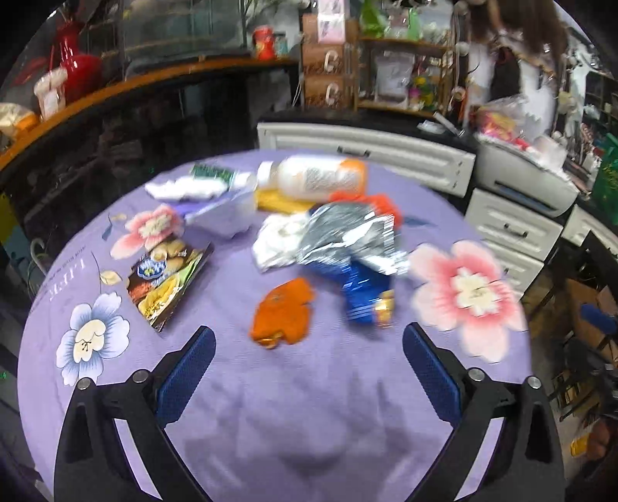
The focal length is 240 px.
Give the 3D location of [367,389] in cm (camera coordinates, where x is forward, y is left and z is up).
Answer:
(14.9, -4.1, -9.3)

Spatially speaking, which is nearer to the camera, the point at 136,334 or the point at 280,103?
the point at 136,334

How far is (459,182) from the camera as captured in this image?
0.612 metres

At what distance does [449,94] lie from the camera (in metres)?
0.651

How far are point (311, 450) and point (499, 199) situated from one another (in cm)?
82.2

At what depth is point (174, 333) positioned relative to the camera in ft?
0.605

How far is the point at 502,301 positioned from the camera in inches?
7.55

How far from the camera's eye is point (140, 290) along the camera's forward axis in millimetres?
205

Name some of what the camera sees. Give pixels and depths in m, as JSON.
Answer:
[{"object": "blue snack bag", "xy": [363, 294], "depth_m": 0.180}, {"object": "silver foil bag", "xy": [348, 236], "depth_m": 0.191}, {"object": "crumpled orange wrapper", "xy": [282, 315], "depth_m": 0.182}, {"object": "flat food packet", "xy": [170, 278], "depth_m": 0.210}, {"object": "round table", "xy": [232, 406], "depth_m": 0.141}, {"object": "bottle", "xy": [313, 178], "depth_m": 0.274}]

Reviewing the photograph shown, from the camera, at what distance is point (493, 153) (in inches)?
18.62

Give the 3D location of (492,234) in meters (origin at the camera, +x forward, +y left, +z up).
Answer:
(0.653, -0.646, 0.086)

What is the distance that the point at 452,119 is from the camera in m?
0.718

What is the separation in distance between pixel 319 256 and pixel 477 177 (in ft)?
2.260

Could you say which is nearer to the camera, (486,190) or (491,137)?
(491,137)

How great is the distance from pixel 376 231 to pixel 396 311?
7.4cm

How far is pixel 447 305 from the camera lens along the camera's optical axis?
0.197 m

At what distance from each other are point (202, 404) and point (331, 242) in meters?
0.169

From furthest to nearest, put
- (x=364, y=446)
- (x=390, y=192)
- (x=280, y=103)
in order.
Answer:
(x=280, y=103) → (x=390, y=192) → (x=364, y=446)
